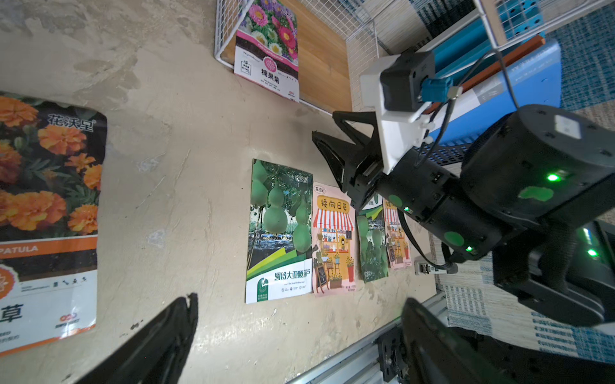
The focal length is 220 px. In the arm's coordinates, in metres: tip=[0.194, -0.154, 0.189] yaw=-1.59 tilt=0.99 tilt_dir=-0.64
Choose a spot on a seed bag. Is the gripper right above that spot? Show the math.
Seed bag: at (267, 50)
Spot straight below the gripper: (185, 276)
Gap right in the image ~ 0.072 m
Gap up in the image ~ 0.303 m
Image right, in the arm's axes = (cos(yaw), sin(yaw)) = (cos(-1.59), sin(-1.59)) = (-0.019, -1.000)
Image up, in the arm's axes = (-sin(yaw), cos(yaw)) = (1.000, -0.019)
Move = gap right * image right + gap up * image up = 0.072 * (-0.019, -1.000) + 0.303 * (1.000, -0.019) = (0.302, -0.078) m
New position = tip + move = (0.194, -0.154) + (0.302, -0.078) = (0.496, -0.232) m
Length of the move = sqrt(0.302**2 + (-0.078)**2) = 0.312 m
Lined up (within 0.02 m)? 0.312 >= 0.02, so no
